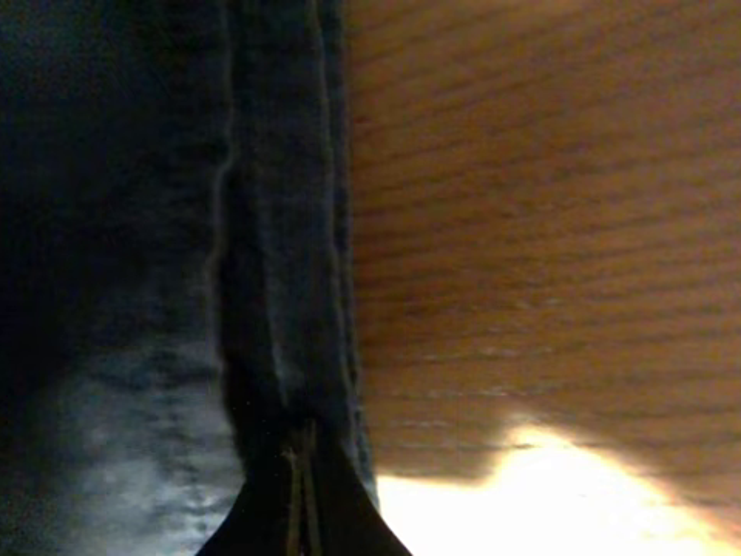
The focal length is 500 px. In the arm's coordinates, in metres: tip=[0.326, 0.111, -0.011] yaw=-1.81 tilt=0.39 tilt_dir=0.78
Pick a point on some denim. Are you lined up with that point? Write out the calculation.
Denim: pixel (82, 284)
Where the gripper would land: (305, 448)
Offset right in the picture ≈ -0.051 m
Offset up in the picture ≈ 0.030 m
Picture right, in the arm's axes = (cos(yaw), sin(yaw)) = (cos(-1.81), sin(-1.81)) = (-0.237, -0.972)
Picture up, in the arm's axes = (-sin(yaw), cos(yaw)) = (0.972, -0.237)
Move = offset right × picture right + offset up × picture up = -0.051 × (-0.237, -0.972) + 0.030 × (0.972, -0.237) = (0.041, 0.042) m
Target = tip + move = (0.326, 0.111) + (0.041, 0.042) = (0.367, 0.153) m
Length of the move = √(0.041² + 0.042²) = 0.059 m
Lined up (within 0.02 m)? 0.059 ≥ 0.02, so no
